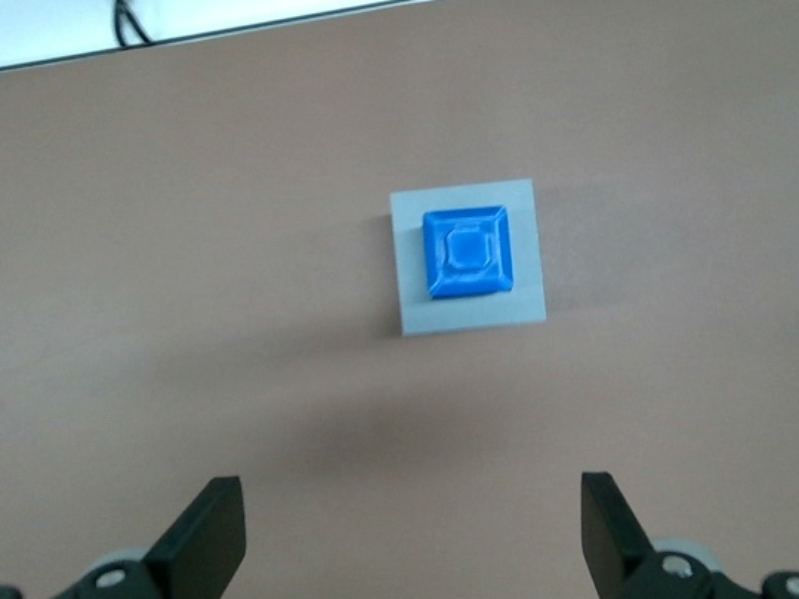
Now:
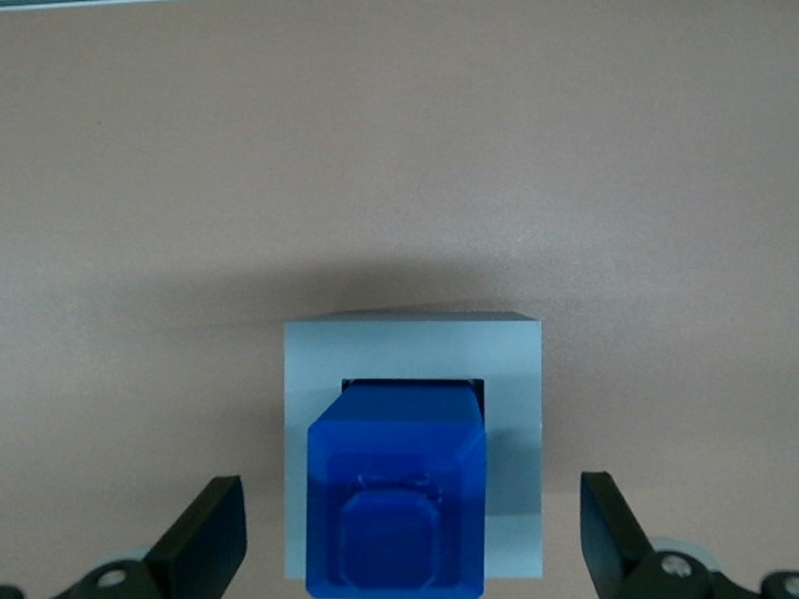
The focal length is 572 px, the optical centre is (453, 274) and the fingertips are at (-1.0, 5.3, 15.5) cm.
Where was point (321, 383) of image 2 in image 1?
[412, 224]
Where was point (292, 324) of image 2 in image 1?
[395, 194]
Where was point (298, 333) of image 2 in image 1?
[398, 197]
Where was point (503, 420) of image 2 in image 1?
[517, 231]
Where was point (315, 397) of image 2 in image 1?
[410, 230]
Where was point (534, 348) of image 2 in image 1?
[530, 192]
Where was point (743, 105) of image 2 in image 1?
[650, 58]
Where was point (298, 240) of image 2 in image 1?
[380, 168]
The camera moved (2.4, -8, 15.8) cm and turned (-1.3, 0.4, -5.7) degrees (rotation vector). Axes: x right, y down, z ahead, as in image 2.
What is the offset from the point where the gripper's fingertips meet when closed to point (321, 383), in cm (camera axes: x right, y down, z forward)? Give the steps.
Match in image 1: (412, 224)
Lens distortion: small
Without the rotation = (412, 224) rotated by (1.3, -0.4, 5.7) degrees = (414, 207)
Parallax in y = 207 − 383 = -176 px
Pixels from centre = 207 − 274 = -67 px
Depth = (focal length × move down − pixels from centre × move ahead) ÷ parallax = (572 × (-8) − (-67) × 15.8) ÷ (-176) = (-4576 − (-1058.6)) ÷ (-176) = -3517.4 ÷ (-176) = 20.0 cm
Right of the camera = (x − centre x) × depth ÷ focal length = (321 − 453) × 20.0 ÷ 572 = -4.6 cm
Down from the camera = (y − centre y) × depth ÷ focal length = (383 − 274) × 20.0 ÷ 572 = 3.8 cm
Offset = (right, down, depth) − fingertips = (-4.6, 3.8, 20.0) − (-1.0, 5.3, 15.5) = (-3.6, -1.5, 4.5) cm
If I closed now, would that point be between the fingertips? no
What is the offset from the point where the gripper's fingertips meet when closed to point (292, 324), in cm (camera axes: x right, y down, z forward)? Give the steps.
Match in image 1: (395, 194)
Lens distortion: small
Without the rotation = (395, 194) rotated by (1.3, -0.4, 5.7) degrees = (400, 175)
Parallax in y = 175 − 324 = -149 px
Pixels from centre = 175 − 274 = -99 px
Depth = (focal length × move down − pixels from centre × move ahead) ÷ parallax = (572 × (-8) − (-99) × 15.8) ÷ (-149) = (-4576 − (-1564.2)) ÷ (-149) = -3011.8 ÷ (-149) = 20.2 cm
Right of the camera = (x − centre x) × depth ÷ focal length = (292 − 453) × 20.2 ÷ 572 = -5.7 cm
Down from the camera = (y − centre y) × depth ÷ focal length = (324 − 274) × 20.2 ÷ 572 = 1.8 cm
Offset = (right, down, depth) − fingertips = (-5.7, 1.8, 20.2) − (-1.0, 5.3, 15.5) = (-4.7, -3.5, 4.7) cm
If I closed now, would that point be between the fingertips? no
